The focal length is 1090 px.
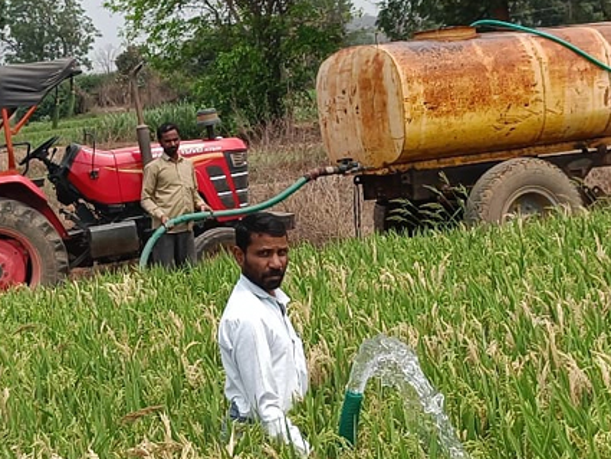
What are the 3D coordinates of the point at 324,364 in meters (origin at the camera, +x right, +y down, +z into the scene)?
(0.08, 0.59, 4.74)

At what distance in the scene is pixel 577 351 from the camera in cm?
430

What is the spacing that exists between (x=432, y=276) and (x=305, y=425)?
9.55ft

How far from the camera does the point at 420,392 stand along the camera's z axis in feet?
12.2

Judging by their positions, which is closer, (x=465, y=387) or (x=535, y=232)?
(x=465, y=387)

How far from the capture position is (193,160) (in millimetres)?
10830

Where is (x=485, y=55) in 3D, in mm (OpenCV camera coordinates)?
(1531, -1482, 9286)

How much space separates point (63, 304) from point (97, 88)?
174 feet

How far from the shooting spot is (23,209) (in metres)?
9.44

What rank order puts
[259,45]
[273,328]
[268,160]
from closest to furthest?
1. [273,328]
2. [268,160]
3. [259,45]

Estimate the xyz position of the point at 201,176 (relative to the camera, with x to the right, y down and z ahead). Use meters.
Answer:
(-1.03, -0.53, 10.84)

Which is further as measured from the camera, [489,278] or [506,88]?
[506,88]

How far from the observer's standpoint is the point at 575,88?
31.2 feet

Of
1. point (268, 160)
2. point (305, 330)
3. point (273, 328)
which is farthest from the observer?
point (268, 160)

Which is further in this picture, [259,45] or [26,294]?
[259,45]

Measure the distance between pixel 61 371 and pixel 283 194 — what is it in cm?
493

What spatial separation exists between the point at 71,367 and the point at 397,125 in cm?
433

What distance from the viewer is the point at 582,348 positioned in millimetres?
4418

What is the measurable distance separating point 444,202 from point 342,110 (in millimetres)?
1285

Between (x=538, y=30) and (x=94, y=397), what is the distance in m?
6.33

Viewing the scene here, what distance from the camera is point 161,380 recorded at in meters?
4.75

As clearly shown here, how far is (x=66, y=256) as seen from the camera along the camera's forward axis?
9653 mm

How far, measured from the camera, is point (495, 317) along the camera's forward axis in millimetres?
5190
